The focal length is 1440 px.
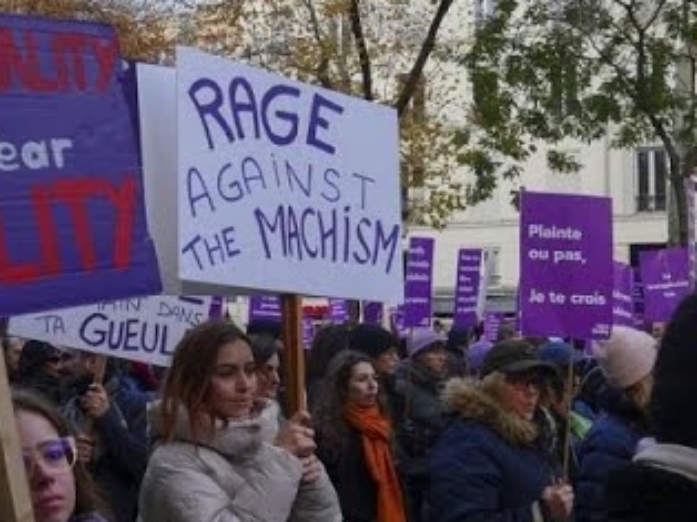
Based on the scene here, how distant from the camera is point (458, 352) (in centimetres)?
1377

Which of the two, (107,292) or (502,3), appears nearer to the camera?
(107,292)

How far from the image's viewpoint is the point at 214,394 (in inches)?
160

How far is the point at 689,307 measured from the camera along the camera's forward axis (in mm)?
2463

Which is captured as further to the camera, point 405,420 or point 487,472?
point 405,420

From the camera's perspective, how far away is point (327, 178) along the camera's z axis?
184 inches

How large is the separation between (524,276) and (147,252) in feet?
16.4

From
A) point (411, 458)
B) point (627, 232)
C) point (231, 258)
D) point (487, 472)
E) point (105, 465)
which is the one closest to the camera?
point (231, 258)

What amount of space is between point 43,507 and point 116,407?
3729mm

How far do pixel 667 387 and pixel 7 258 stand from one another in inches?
55.8

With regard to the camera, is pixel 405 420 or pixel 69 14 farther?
pixel 69 14

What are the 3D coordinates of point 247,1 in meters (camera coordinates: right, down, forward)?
(-1.48, -3.80, 21.20)

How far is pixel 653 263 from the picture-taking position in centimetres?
1486

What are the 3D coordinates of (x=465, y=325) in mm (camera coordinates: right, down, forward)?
(1388, 770, 17271)

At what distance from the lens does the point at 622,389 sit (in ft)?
18.2

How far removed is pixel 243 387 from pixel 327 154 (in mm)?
948

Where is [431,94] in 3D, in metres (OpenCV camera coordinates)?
(1.52, -3.05, 26.67)

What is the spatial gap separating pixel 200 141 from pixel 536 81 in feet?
55.5

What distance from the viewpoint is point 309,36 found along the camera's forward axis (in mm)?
23758

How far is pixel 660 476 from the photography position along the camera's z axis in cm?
229

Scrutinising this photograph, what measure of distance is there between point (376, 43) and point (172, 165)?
18.8 m

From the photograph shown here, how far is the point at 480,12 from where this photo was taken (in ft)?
116

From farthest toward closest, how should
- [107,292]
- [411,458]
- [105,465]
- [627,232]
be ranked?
[627,232]
[411,458]
[105,465]
[107,292]
